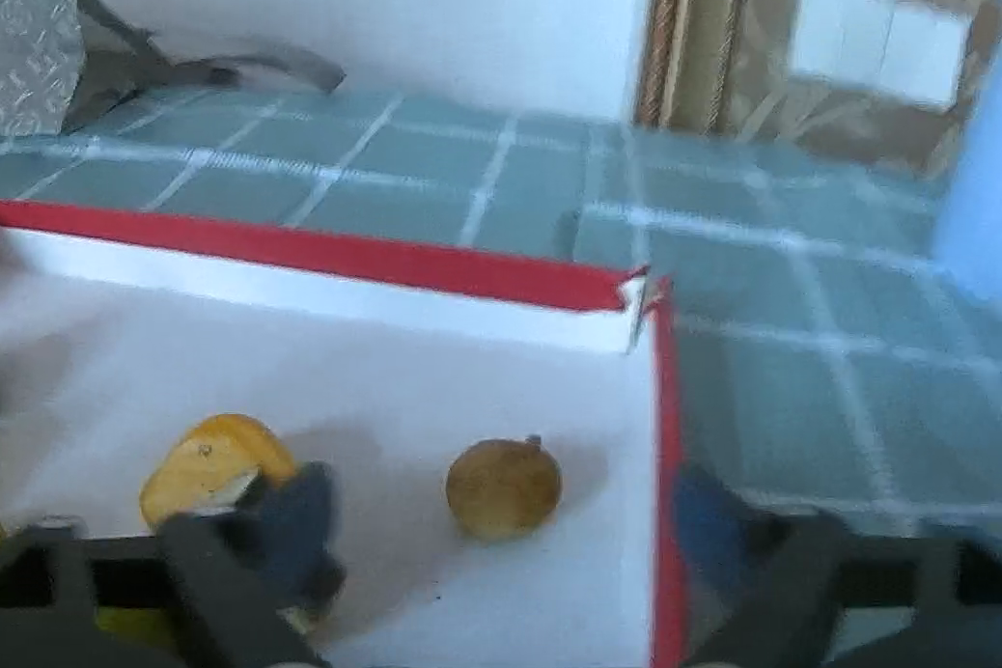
Pushing the red tray at column 294, row 254 to the small brown fruit at column 504, row 487 moves it, in depth from the camera, closer
To place the small brown fruit at column 504, row 487 at the red tray at column 294, row 254, the robot would have to move it horizontally to the left in the image.
The answer for where the small brown fruit at column 504, row 487 is vertically in the image relative to the red tray at column 294, row 254 is down.
